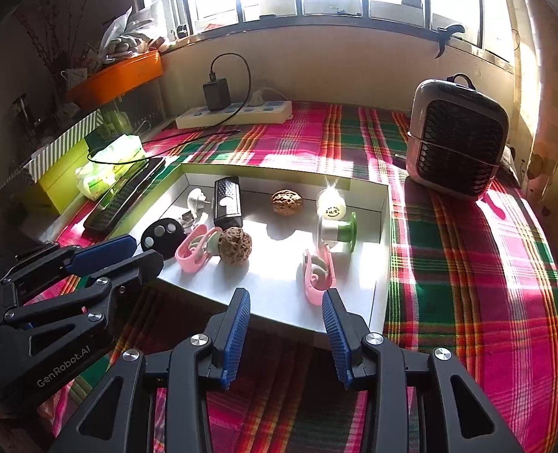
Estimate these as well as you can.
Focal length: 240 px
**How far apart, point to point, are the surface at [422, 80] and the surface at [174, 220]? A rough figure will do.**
~54 cm

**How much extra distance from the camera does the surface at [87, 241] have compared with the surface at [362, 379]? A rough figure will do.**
~19 cm

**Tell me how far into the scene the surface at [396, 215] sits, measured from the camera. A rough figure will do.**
~22 cm

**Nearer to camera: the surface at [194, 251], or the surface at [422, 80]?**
The surface at [194, 251]

